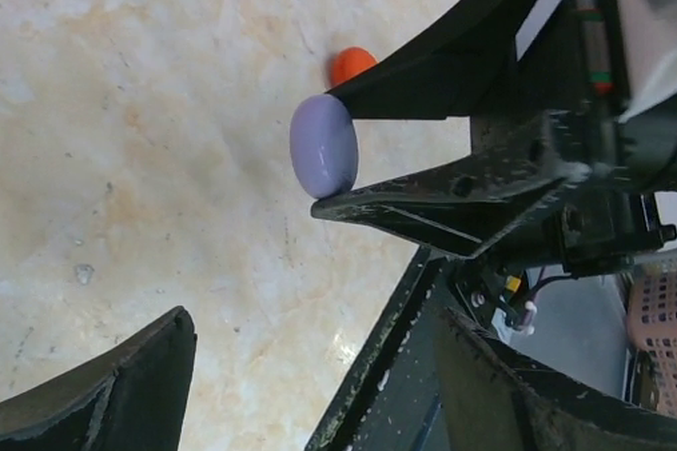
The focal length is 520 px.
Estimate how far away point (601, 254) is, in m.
0.415
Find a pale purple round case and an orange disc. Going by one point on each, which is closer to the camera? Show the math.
Pale purple round case: at (323, 147), depth ≈ 22.5 cm
Orange disc: at (349, 64), depth ≈ 37.9 cm
Compare the depths: 22.5 < 37.9
Answer: pale purple round case
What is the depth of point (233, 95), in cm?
31.5
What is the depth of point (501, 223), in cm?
20.9
